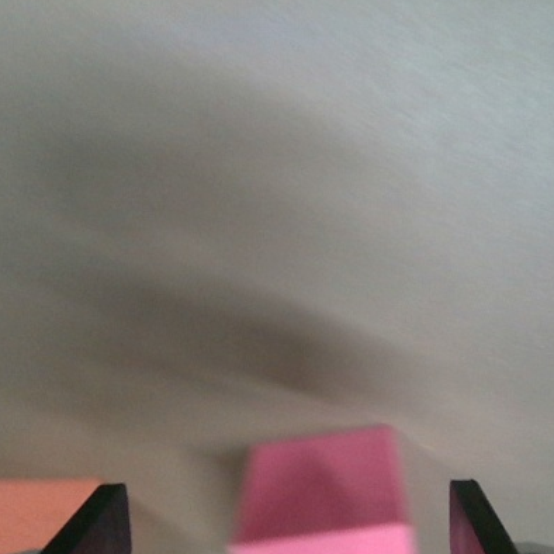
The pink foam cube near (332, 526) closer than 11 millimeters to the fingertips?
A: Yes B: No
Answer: B: No
